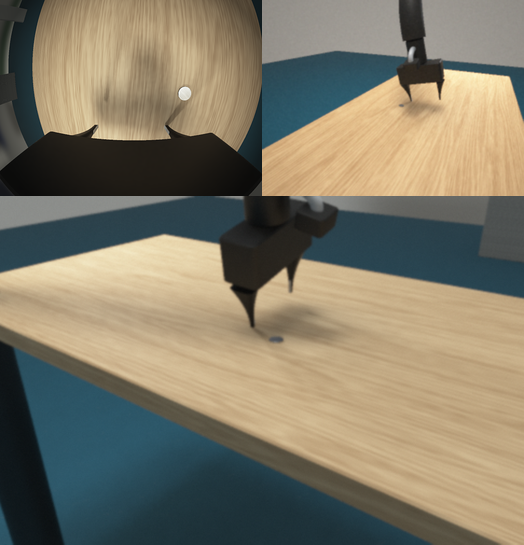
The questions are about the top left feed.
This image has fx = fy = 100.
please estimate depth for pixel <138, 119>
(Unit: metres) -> It's 0.14 m away.
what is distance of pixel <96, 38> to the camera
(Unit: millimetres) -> Around 126 mm.
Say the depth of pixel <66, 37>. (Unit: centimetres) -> It's 14 cm away.
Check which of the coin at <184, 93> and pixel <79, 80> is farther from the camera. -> The more distant is pixel <79, 80>.
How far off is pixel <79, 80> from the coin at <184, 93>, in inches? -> Estimated: 6 in.
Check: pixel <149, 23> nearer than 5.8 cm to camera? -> No
